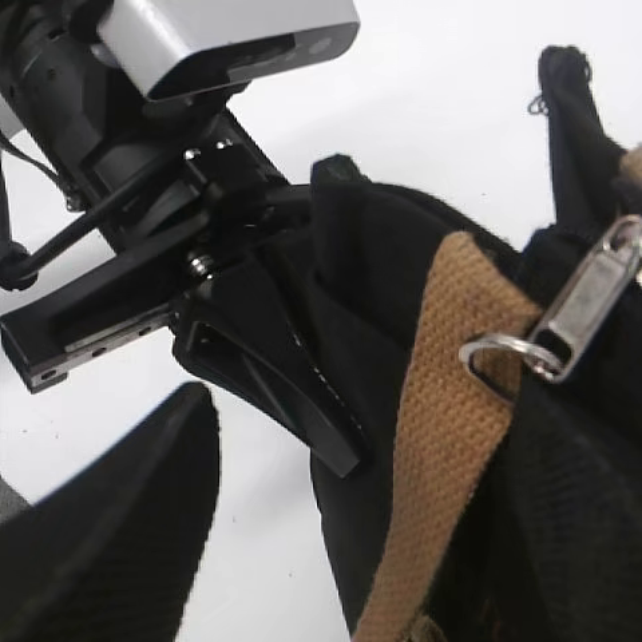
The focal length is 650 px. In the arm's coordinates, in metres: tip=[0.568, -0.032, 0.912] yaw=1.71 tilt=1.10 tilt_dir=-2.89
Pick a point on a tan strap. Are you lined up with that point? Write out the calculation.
Tan strap: at (447, 400)
Spot straight below the gripper: (414, 530)
Offset right in the image ≈ 0.013 m
Offset up in the image ≈ 0.020 m
Image right, in the arm's axes = (cos(yaw), sin(yaw)) = (cos(1.71), sin(1.71)) = (-0.139, 0.990)
Image up, in the arm's axes = (-sin(yaw), cos(yaw)) = (-0.990, -0.139)
Move = offset right × image right + offset up × image up = 0.013 × (-0.139, 0.990) + 0.020 × (-0.990, -0.139) = (-0.022, 0.010) m
Goal = tip + move = (0.568, -0.032) + (-0.022, 0.010) = (0.546, -0.022) m
Length of the move = √((-0.022)² + 0.010²) = 0.024 m
Lined up (within 0.02 m)? 0.024 ≥ 0.02, so no
